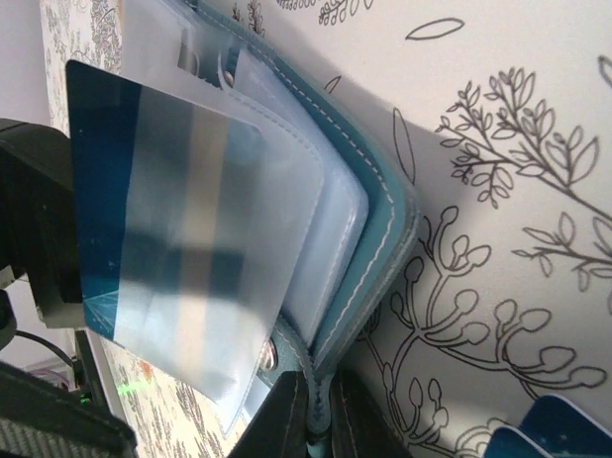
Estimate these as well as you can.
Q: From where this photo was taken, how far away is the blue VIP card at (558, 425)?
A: 5.8 cm
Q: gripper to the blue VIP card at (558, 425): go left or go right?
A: right
